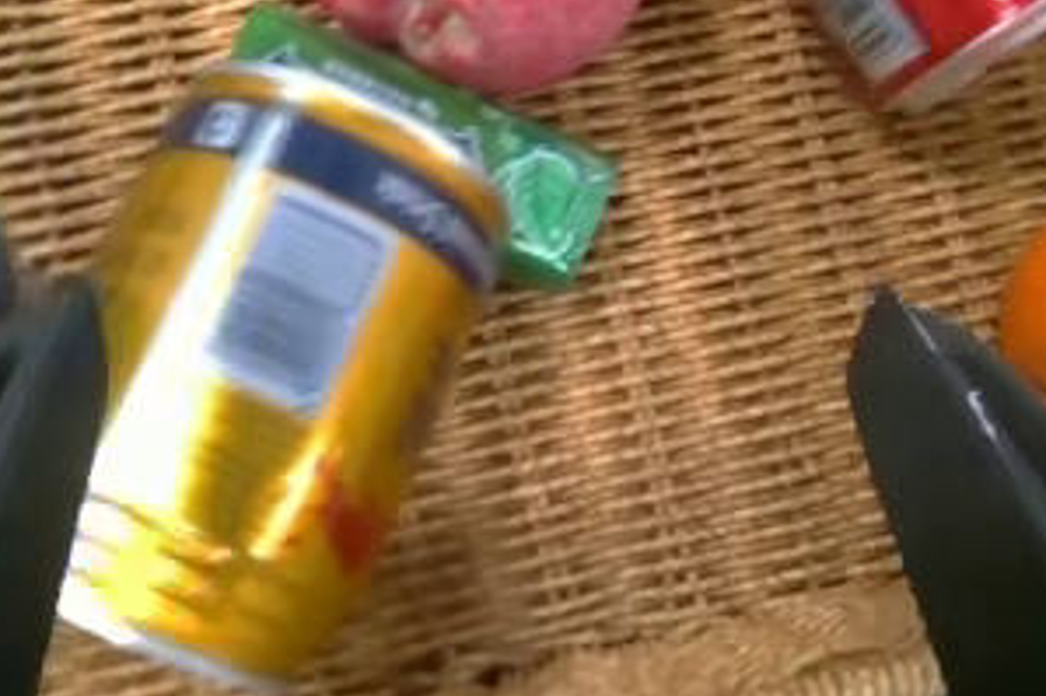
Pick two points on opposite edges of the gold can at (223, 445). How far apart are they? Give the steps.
Physical size ≈ 9.8 cm
Edges: (136, 654), (375, 86)
Size in the image = √((375 - 136)² + (654 - 86)²) = 616 px
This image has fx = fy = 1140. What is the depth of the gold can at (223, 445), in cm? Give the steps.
Depth = focal length · physical size / size in the image = 1140 · 9.8 / 616 = 18.1 cm
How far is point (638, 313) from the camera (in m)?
0.253
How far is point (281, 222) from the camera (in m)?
0.179
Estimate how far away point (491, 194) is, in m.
0.200
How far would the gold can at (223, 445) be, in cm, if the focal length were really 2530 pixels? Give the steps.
Depth = focal length · physical size / size in the image = 2530 · 9.8 / 616 = 40.2 cm
